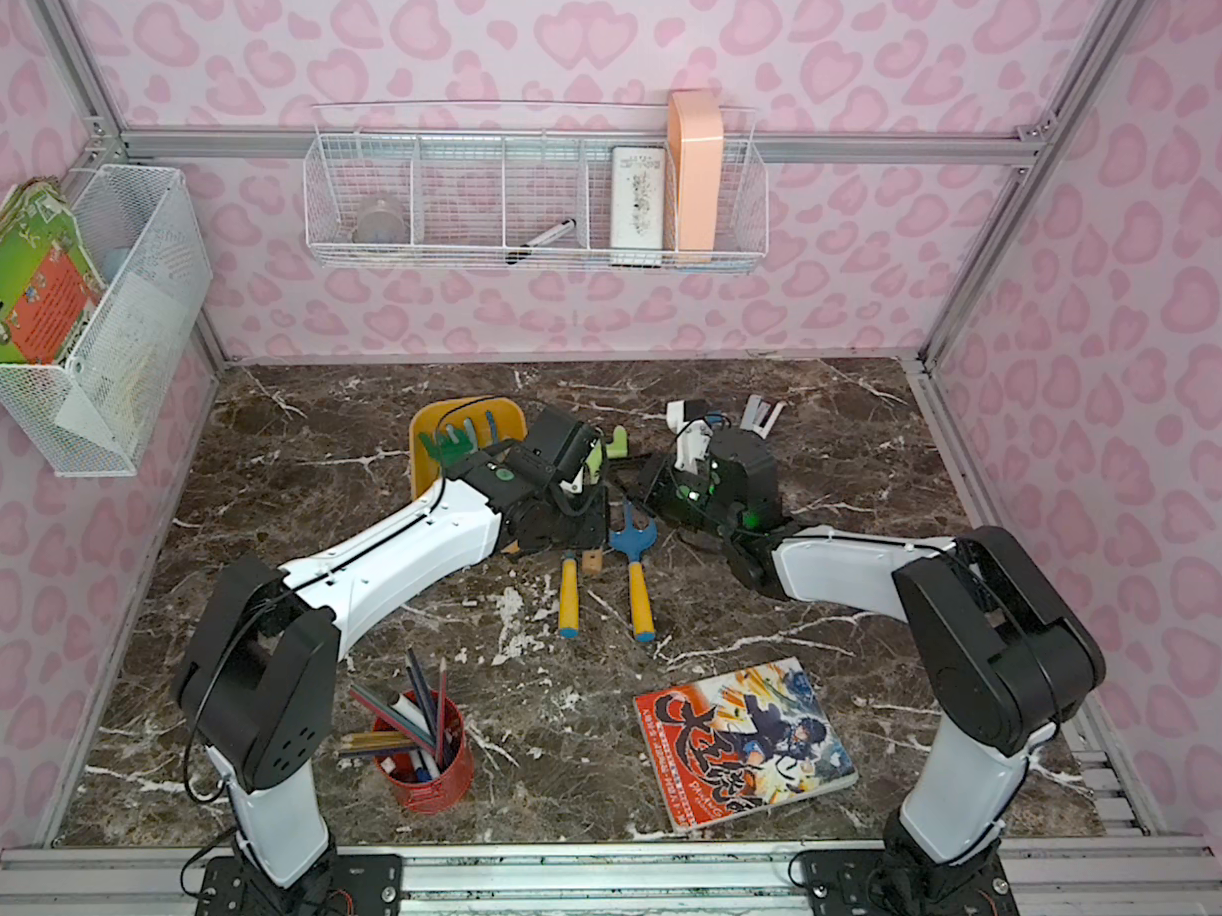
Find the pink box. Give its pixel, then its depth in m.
(694, 117), 0.838 m
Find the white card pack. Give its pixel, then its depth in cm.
(636, 175), 93.8 cm
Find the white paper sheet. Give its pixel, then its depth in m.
(132, 348), 0.867 m
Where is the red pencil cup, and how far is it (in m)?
(420, 747), 0.793 m
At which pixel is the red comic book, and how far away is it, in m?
(738, 742), 0.828 m
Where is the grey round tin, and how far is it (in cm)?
(377, 225), 98.7 cm
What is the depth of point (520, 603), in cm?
95.7
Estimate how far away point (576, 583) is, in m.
0.965
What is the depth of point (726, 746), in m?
0.828
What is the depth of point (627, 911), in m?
0.743
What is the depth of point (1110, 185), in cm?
90.8
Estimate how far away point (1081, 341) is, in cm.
95.6
